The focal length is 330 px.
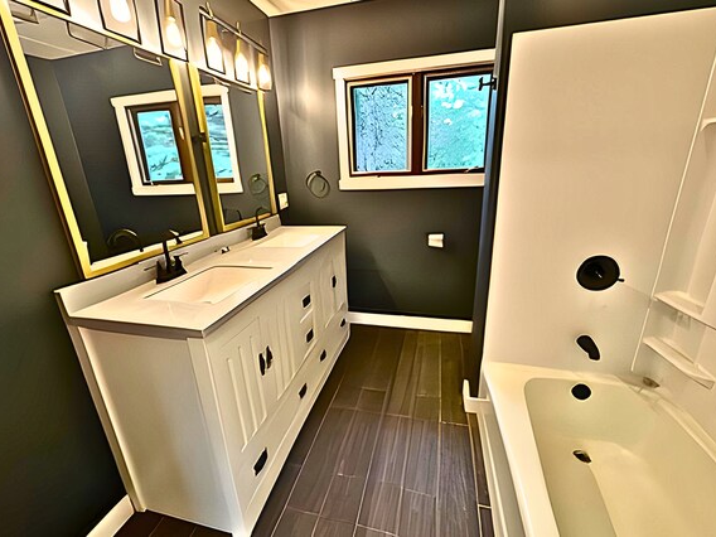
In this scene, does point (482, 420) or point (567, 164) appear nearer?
point (567, 164)

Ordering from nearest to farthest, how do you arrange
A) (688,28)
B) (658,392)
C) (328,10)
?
(688,28) → (658,392) → (328,10)

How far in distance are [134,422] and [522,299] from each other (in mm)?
1753

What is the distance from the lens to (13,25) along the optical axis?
3.16ft

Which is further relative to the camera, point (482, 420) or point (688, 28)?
point (482, 420)

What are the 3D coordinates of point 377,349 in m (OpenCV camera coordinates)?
(0.15, 0.63, 2.55)

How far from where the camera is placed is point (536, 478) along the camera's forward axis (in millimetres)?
1042

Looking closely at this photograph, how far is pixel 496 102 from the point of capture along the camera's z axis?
1450 millimetres

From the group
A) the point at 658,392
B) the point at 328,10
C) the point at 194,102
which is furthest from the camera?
the point at 328,10

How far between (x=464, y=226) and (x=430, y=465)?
64.3 inches

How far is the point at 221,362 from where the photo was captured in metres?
1.11

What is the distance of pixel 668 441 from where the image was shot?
1309 mm

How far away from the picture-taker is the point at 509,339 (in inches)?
65.3

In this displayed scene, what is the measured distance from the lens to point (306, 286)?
1839mm

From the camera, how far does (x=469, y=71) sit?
2228 millimetres

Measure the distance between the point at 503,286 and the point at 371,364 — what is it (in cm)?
115

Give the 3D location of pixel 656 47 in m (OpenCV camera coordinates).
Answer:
(1.07, -0.79, 1.20)

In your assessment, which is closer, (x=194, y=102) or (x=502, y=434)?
(x=502, y=434)

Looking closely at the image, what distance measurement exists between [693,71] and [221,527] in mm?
2465

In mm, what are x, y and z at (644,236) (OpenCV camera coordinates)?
(1183, -133, 1380)

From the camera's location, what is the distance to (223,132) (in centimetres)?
199

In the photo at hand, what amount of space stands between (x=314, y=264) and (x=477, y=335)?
103cm

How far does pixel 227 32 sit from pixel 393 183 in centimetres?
143
